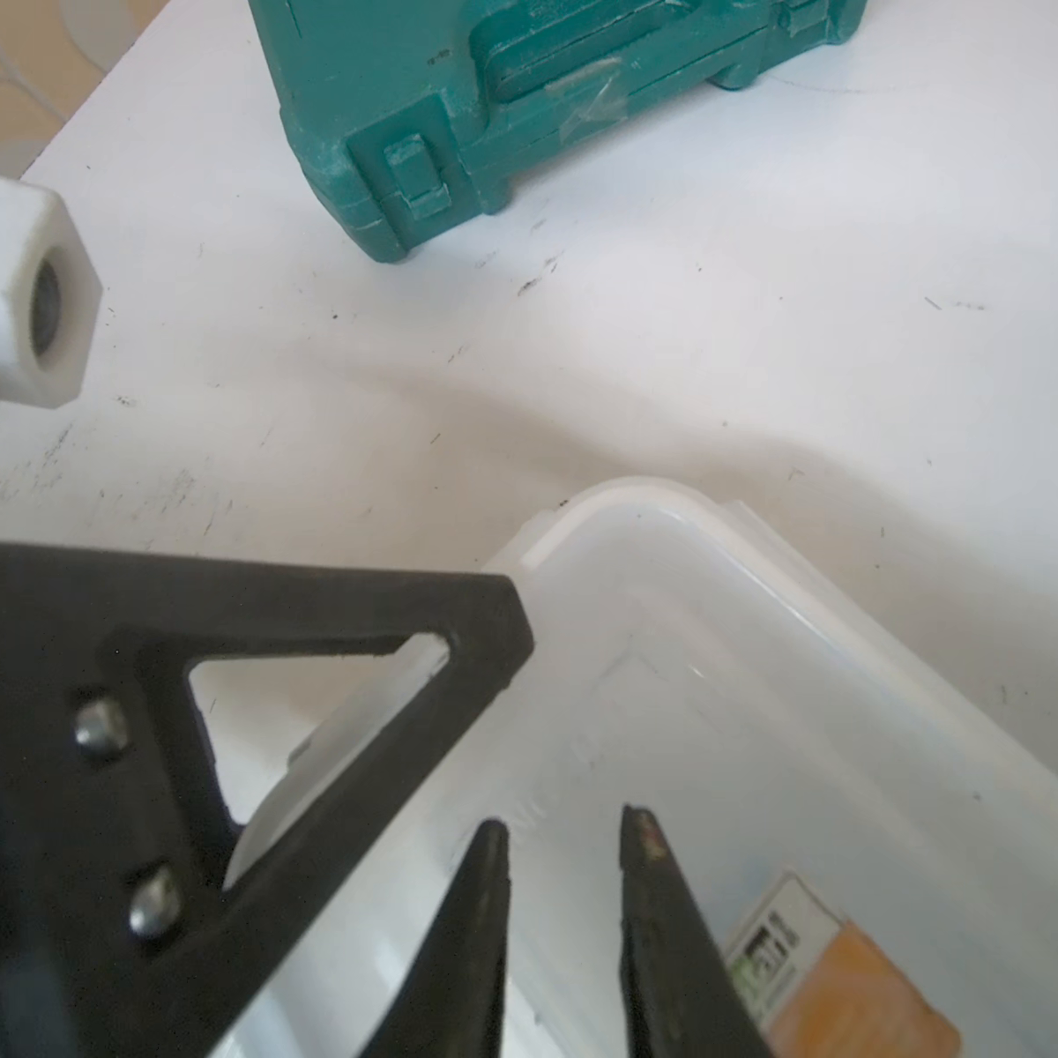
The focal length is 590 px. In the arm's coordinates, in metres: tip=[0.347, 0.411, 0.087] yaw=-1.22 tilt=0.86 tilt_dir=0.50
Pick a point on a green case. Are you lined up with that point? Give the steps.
Green case: at (519, 111)
Where the gripper would land, going straight down: (602, 822)
Gap right in the image ≈ -0.024 m
Gap up in the image ≈ 0.234 m
Image right, in the arm's axes = (cos(yaw), sin(yaw)) = (cos(-1.22), sin(-1.22)) = (0.344, -0.939)
Image up, in the arm's axes = (-sin(yaw), cos(yaw)) = (0.939, 0.344)
Move = gap right × image right + gap up × image up = -0.024 × (0.344, -0.939) + 0.234 × (0.939, 0.344) = (0.211, 0.103) m
Target = tip + move = (0.347, 0.411) + (0.211, 0.103) = (0.558, 0.514) m
Length of the move = √(0.211² + 0.103²) = 0.235 m
Lined up (within 0.02 m)? 0.235 ≥ 0.02, so no
